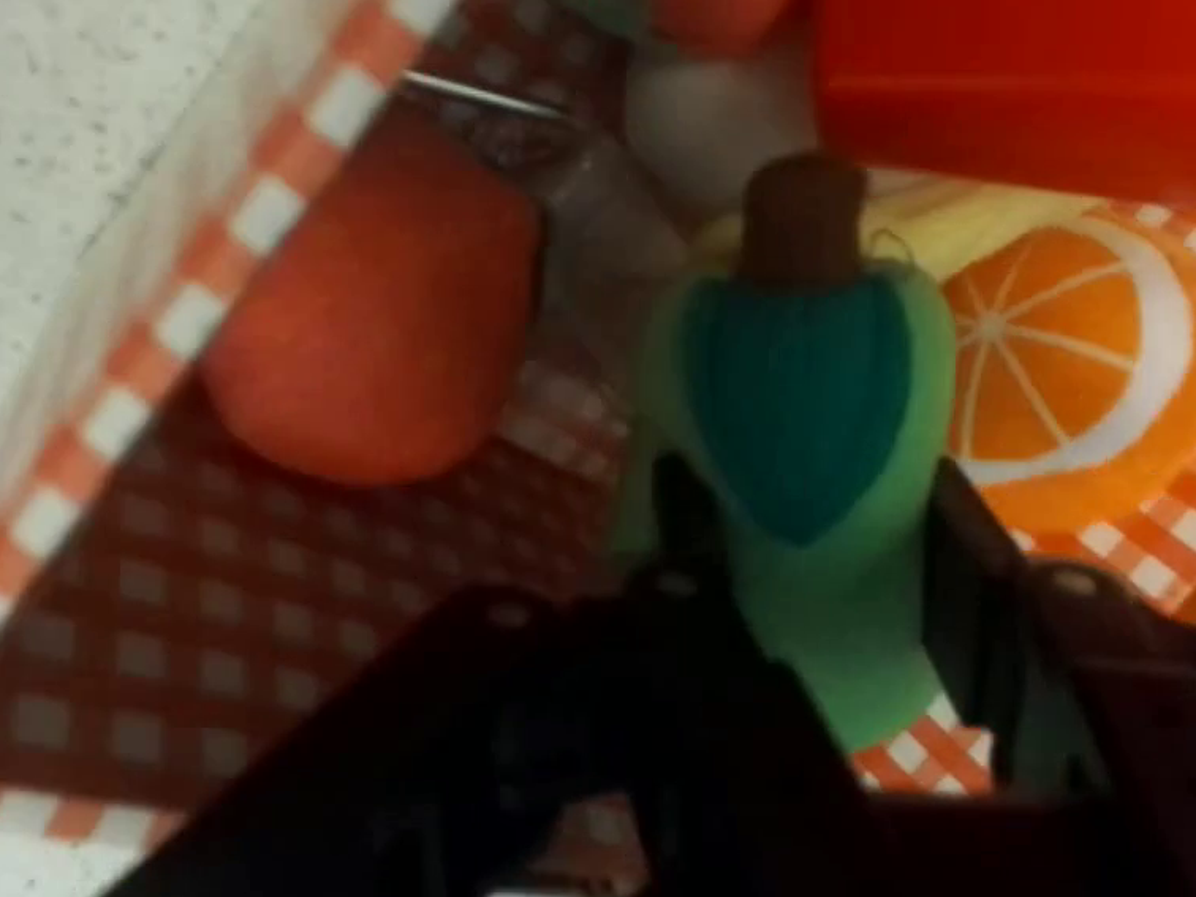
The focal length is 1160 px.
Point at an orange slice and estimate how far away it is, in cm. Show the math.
Location: (1092, 309)
Edges: (1088, 217), (1097, 519)
Size in the image = √((1097 - 1088)² + (519 - 217)²) = 302 px
True size ≈ 4.8 cm
Distance from the camera = focal length × true size / size in the image = 1160 × 4.8 / 302 = 18.4 cm
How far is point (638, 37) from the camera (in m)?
0.167
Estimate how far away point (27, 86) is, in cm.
17.1
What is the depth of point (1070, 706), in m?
0.101
